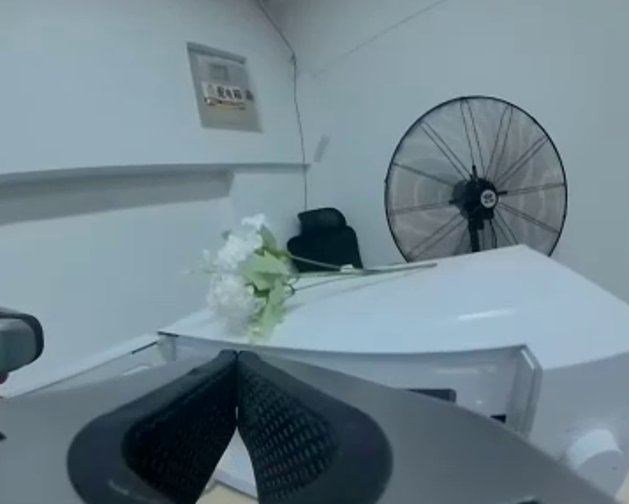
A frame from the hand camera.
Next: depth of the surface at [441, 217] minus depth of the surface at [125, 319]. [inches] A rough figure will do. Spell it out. eight inches
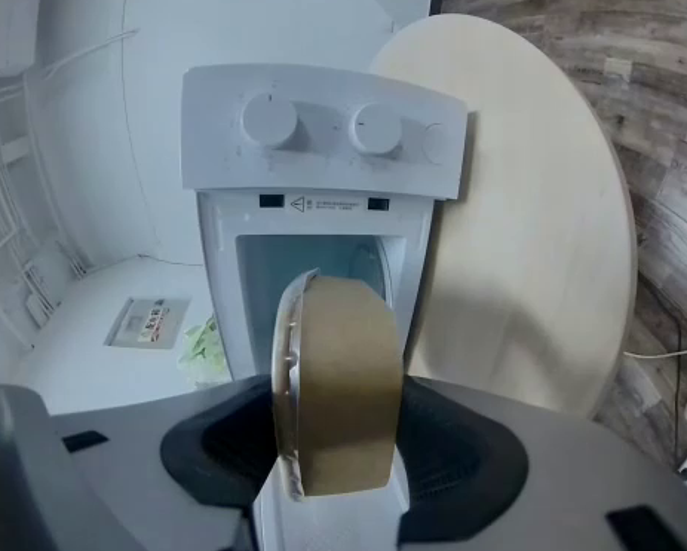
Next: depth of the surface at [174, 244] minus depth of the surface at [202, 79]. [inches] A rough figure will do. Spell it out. sixty inches
